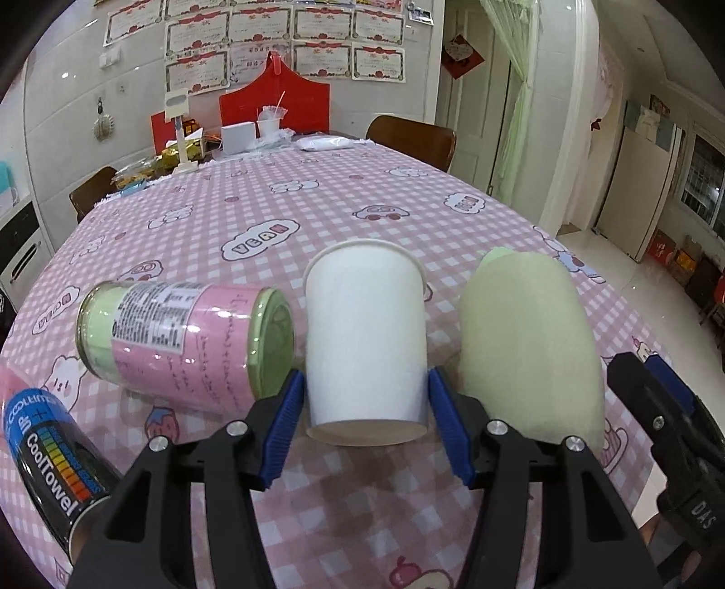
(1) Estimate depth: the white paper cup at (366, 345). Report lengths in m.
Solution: Looks like 0.108 m.
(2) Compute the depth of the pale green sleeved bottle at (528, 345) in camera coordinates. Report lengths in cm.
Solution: That's 9.8 cm.
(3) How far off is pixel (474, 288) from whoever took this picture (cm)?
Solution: Close to 13.6 cm.
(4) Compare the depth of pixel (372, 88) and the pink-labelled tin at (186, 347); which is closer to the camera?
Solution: The pink-labelled tin at (186, 347) is closer to the camera.
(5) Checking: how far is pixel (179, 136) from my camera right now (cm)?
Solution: Depth: 49.9 cm.
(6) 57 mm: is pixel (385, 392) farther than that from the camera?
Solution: yep
